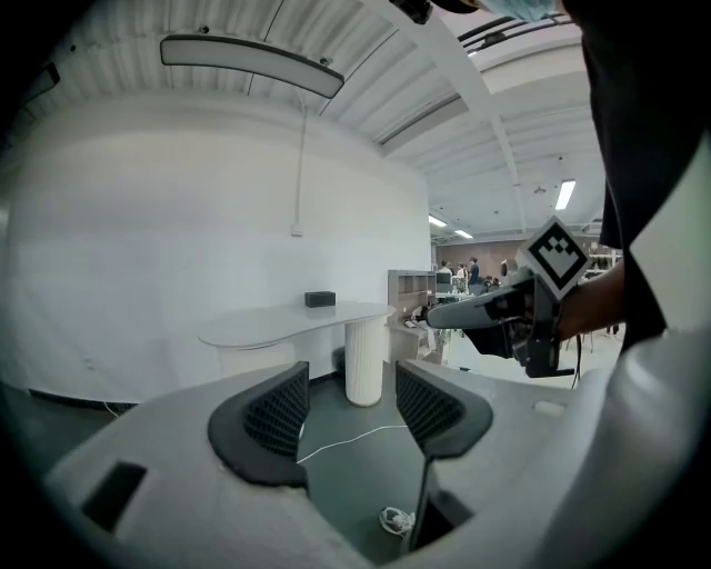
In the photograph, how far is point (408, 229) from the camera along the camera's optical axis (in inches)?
83.29

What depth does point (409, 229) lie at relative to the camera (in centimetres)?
212.5

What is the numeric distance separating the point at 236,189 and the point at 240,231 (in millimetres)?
318

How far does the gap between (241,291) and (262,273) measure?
19.3 cm

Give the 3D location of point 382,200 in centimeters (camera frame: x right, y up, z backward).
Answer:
(30.3, 95.3, -181.8)

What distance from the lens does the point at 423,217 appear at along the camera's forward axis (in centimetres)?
236.6

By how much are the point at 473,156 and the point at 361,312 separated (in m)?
2.67

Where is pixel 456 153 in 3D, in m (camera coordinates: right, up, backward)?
(1.396, 1.809, -1.802)

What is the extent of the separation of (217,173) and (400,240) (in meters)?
1.93

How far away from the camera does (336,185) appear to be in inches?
56.77

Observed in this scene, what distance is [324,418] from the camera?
0.99m

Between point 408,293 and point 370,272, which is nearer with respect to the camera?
point 370,272

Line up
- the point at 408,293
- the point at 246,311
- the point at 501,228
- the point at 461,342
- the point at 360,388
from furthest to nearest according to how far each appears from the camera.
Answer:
the point at 501,228, the point at 461,342, the point at 408,293, the point at 360,388, the point at 246,311

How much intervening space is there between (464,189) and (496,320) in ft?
12.35

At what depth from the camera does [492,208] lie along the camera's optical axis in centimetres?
331.2

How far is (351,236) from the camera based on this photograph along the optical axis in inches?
61.55

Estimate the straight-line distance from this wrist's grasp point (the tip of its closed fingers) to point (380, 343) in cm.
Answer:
113.7

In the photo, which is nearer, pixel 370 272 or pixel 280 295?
pixel 280 295

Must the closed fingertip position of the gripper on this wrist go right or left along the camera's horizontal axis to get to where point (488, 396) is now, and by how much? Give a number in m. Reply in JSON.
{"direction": "right", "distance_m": 0.042}

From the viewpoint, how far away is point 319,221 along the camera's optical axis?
4.463 ft

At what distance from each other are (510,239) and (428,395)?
723.3 centimetres

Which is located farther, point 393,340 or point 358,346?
point 393,340

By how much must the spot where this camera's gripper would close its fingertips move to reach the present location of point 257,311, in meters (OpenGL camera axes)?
(-0.672, -0.143, -0.905)

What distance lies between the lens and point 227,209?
928 mm

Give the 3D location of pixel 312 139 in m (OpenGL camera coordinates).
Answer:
(-0.412, 1.349, -1.266)

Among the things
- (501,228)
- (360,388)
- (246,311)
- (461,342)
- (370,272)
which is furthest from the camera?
(501,228)

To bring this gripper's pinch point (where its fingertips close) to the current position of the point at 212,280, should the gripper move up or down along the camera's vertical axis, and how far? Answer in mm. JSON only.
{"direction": "up", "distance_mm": 66}
